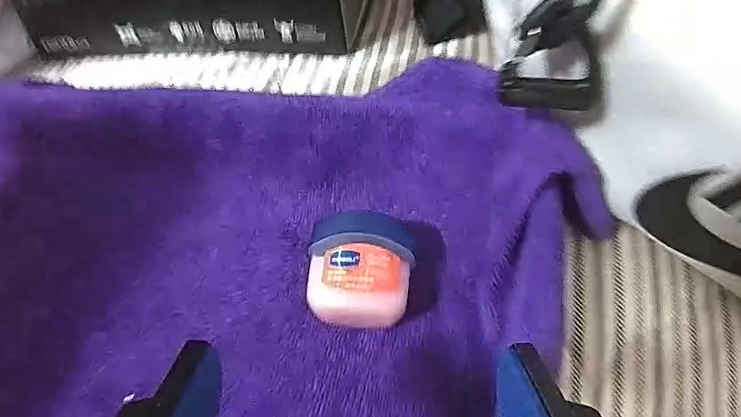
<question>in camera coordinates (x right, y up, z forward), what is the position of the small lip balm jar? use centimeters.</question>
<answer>[0.0, -1.4, 17.8]</answer>
